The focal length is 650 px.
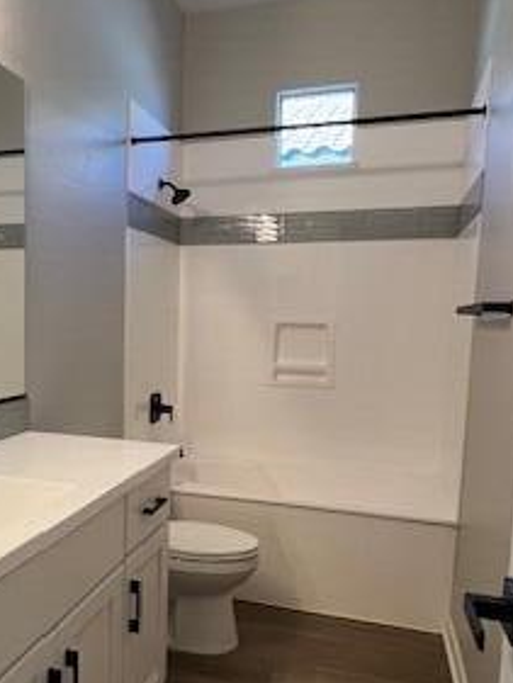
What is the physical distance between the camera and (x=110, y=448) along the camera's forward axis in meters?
1.85

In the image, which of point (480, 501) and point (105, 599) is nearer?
point (105, 599)

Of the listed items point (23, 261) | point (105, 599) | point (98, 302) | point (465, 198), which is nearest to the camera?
point (105, 599)

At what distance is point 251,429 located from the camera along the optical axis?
11.6 feet

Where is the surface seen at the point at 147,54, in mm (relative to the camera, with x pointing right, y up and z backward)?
(-527, 1292, -2985)

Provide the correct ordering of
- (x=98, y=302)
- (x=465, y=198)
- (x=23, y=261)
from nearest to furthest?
(x=23, y=261) < (x=98, y=302) < (x=465, y=198)

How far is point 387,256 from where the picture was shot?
3419 mm

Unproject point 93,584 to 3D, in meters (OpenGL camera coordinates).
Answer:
(-0.38, -0.56, -1.40)

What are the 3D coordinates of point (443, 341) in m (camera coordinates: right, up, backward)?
(0.86, -0.02, -3.37)

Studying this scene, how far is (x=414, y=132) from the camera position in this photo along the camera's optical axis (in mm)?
3353

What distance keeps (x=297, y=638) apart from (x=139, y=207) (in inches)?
76.1

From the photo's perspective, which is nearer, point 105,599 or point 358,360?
point 105,599

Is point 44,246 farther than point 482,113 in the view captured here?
No

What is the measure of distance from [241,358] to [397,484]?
1.01m

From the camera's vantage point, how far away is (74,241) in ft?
7.36

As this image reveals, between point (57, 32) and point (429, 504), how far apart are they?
237 centimetres

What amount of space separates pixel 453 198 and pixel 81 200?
1.86 metres

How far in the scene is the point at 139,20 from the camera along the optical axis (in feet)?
9.46

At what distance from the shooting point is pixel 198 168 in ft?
11.5

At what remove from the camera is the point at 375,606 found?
275 cm

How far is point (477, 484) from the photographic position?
228 centimetres

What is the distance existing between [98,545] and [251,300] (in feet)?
7.33

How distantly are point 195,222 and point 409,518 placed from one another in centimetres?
185
